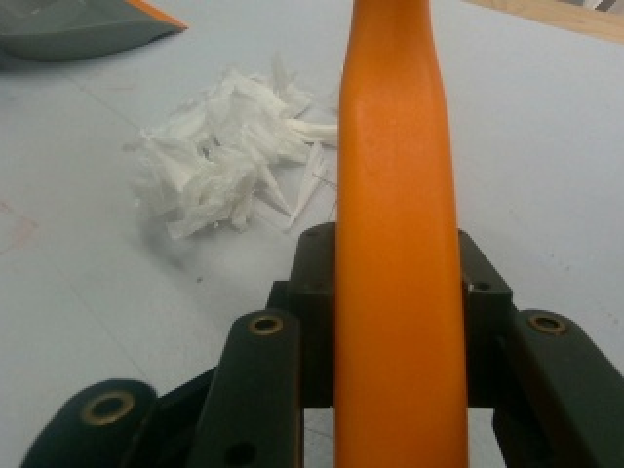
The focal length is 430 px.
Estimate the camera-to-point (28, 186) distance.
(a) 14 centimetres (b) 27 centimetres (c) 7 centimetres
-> b
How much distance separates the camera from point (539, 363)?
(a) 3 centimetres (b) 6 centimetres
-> b
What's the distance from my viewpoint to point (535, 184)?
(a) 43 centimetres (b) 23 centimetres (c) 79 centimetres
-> b
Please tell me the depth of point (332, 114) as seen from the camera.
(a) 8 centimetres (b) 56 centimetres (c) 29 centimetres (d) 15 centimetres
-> c
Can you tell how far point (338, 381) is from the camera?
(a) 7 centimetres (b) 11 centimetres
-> a
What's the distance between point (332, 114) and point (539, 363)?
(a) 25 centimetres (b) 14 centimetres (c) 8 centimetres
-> a
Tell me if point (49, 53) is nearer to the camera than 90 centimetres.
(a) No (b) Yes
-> b
